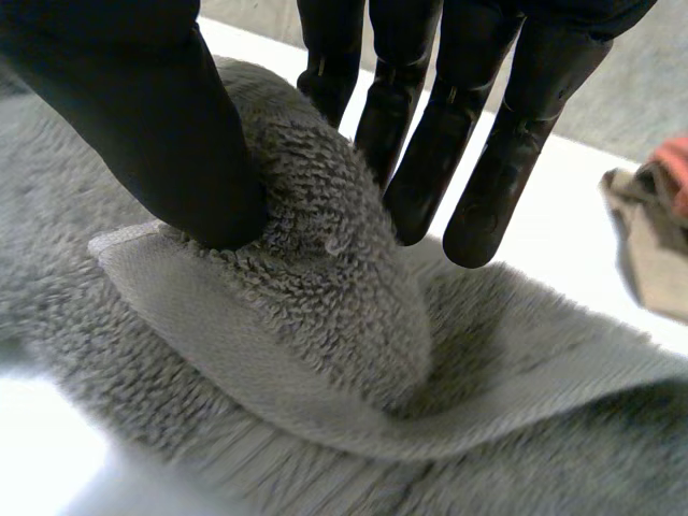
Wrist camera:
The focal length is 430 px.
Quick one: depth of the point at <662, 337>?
203 millimeters or so.
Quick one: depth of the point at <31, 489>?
Its depth is about 91 millimeters.
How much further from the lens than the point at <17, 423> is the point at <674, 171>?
The point at <674, 171> is 170 millimeters farther back.
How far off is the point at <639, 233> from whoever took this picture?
The depth is 265 millimeters.
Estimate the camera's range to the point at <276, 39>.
It's roughly 641 millimeters from the lens.
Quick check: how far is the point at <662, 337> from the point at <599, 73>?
It's about 463 millimeters.
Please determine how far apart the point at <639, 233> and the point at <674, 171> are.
roughly 49 millimeters
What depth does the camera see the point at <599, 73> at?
It's about 535 millimeters away.
